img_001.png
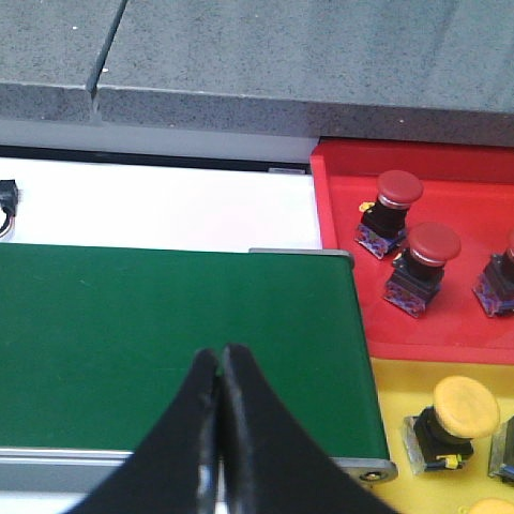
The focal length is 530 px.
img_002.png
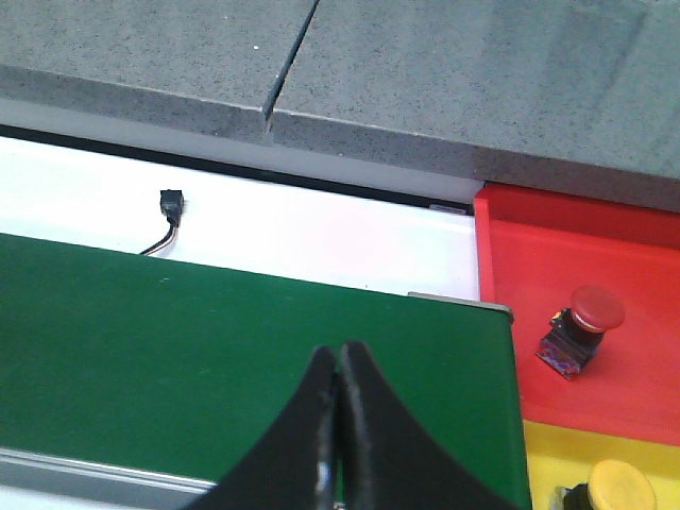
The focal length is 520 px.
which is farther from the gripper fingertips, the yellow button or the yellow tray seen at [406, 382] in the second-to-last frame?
The yellow tray

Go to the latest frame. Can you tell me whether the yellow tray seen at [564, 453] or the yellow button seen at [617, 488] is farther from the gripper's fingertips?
The yellow tray

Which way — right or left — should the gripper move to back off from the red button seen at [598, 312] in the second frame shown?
Left

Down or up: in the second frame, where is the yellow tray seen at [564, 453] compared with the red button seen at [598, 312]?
Down

